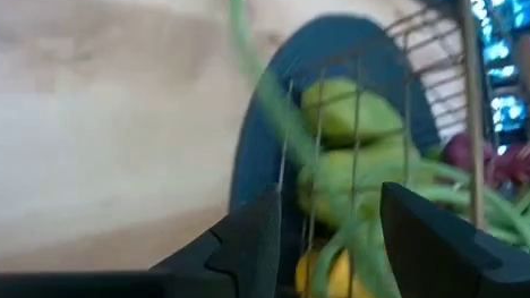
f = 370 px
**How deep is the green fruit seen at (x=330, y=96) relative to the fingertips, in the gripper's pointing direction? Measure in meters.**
0.15 meters.

